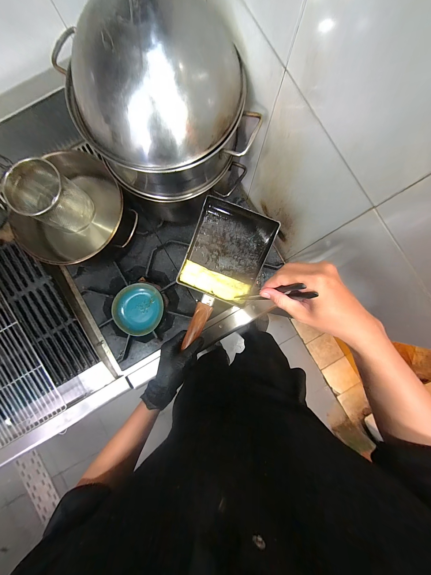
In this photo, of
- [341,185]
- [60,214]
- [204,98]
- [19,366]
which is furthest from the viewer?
[19,366]

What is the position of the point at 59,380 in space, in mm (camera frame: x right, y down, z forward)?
(-507, 300, 668)

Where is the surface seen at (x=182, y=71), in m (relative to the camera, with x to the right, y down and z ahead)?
(-0.057, -0.367, 0.352)

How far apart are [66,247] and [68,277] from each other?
0.366 ft

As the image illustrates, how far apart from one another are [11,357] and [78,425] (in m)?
1.52

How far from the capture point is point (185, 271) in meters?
0.44

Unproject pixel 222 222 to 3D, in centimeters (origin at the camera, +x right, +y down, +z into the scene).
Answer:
(1.5, -13.5, 42.9)

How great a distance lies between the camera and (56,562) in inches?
45.47

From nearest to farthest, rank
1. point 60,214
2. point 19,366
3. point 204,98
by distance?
1. point 204,98
2. point 60,214
3. point 19,366

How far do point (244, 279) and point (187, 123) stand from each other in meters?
0.33

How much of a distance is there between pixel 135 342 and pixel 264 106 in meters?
0.68

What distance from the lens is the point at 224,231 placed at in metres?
0.43

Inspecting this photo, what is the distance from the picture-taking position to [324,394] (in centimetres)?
150.8

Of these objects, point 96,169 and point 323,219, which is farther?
point 96,169

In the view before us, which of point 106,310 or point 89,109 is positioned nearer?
point 89,109

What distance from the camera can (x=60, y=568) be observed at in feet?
3.74

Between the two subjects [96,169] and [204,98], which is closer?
[204,98]

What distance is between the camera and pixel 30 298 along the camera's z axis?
0.67 m

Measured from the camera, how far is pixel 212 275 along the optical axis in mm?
434

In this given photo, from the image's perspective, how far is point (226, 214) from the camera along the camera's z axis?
42.4 cm

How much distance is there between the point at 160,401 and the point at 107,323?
0.37m

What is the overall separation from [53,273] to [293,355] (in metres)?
1.54

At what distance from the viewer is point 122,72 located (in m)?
0.33
